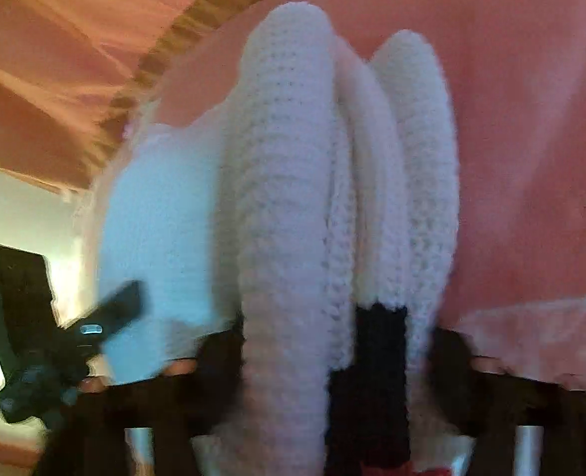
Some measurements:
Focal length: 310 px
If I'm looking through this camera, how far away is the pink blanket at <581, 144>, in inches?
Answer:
3.0
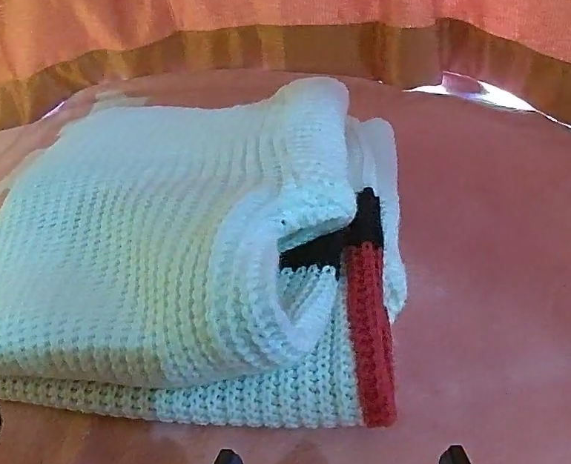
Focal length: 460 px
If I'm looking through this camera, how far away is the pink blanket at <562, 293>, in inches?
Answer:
8.0
